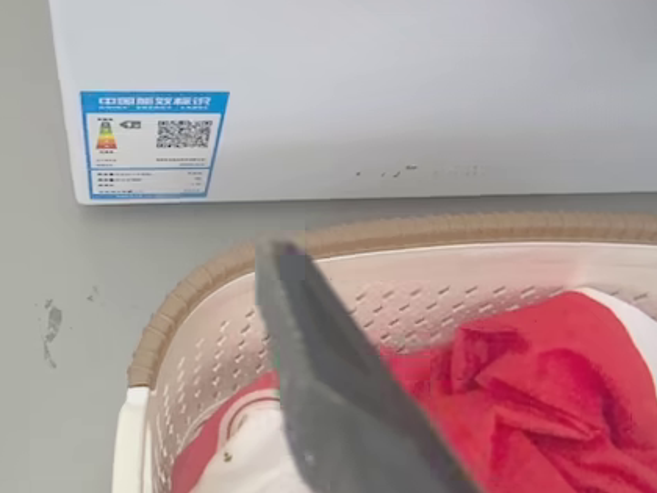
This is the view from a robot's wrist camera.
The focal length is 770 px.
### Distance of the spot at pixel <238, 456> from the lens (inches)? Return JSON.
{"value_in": 14.0}

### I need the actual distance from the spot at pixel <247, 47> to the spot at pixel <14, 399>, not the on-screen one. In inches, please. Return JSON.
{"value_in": 9.7}

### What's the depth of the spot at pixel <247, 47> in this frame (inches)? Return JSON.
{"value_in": 12.9}

